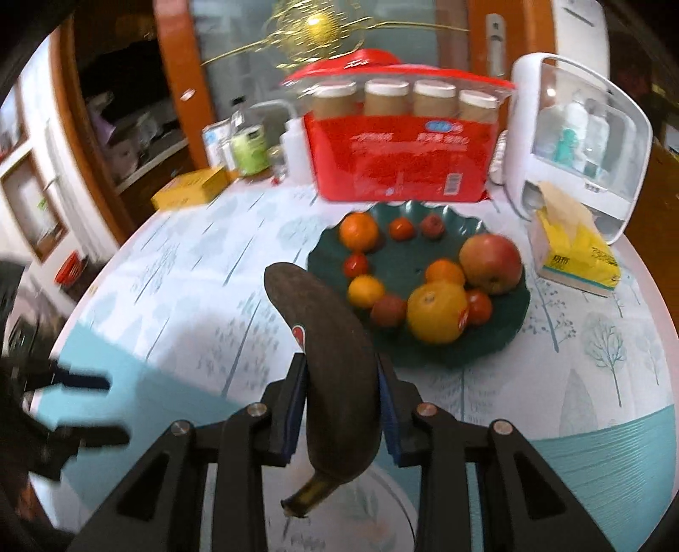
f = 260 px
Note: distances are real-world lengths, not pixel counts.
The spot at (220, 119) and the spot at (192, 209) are 10.4 inches apart.
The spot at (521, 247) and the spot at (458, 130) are 7.3 inches apart.
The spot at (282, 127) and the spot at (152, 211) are 44.8 inches apart.
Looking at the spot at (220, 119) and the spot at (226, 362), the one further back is the spot at (220, 119).
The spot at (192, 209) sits 18.7 inches from the camera.
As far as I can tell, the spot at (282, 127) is 18.0 inches from the camera.
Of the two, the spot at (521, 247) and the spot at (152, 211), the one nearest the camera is the spot at (521, 247).
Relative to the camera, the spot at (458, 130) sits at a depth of 10.7 inches.
